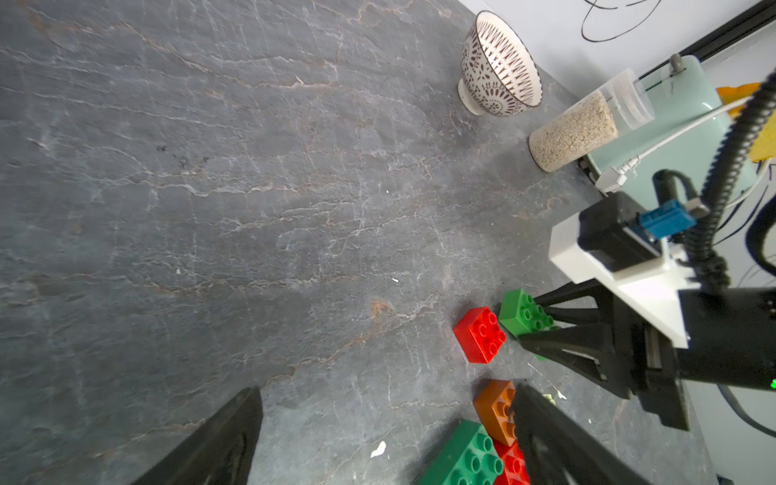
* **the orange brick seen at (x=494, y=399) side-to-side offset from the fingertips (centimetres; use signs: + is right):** 9
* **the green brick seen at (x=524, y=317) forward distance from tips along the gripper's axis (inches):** 5
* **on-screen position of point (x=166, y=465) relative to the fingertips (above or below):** below
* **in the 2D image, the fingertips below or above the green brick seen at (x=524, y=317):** below
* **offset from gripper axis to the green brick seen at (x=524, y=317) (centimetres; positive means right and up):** [12, -7]
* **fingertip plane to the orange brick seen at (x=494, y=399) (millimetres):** 76
